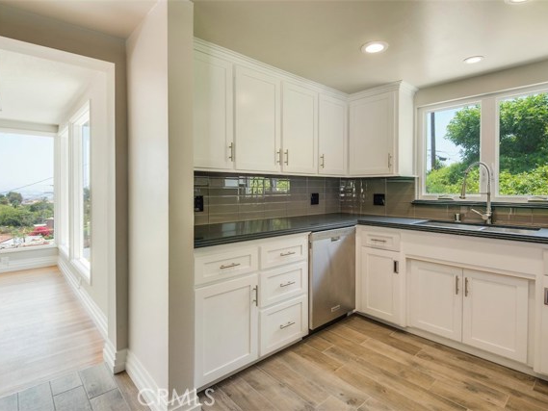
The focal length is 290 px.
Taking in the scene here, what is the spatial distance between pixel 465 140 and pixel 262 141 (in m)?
1.89

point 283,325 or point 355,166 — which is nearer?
point 283,325

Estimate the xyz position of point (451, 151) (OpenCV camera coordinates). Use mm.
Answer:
(1695, -515, 2750)

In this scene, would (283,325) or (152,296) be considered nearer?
(152,296)

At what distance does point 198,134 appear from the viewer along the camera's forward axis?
1943mm

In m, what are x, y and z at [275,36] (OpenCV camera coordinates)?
(0.01, -1.08, 1.86)

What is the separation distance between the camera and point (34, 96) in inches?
123

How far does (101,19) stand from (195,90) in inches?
23.2

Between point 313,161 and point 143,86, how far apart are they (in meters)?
1.57

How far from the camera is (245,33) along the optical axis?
1.84 m

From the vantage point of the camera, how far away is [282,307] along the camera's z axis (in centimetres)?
206

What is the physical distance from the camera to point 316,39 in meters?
1.91

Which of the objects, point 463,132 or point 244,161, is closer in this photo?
point 244,161

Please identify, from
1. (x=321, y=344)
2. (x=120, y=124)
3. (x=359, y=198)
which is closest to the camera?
(x=120, y=124)

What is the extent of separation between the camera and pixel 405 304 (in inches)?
92.7

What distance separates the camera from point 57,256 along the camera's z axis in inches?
186

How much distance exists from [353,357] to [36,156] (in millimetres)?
5163

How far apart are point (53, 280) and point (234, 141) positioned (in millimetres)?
3522

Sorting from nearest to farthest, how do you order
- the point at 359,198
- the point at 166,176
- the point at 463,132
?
the point at 166,176
the point at 463,132
the point at 359,198

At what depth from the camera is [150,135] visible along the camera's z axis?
1.61 m

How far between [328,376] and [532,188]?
2.17 m

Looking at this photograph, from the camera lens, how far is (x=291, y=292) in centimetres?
212

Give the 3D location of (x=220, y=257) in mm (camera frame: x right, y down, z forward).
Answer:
(-316, 306, 1721)
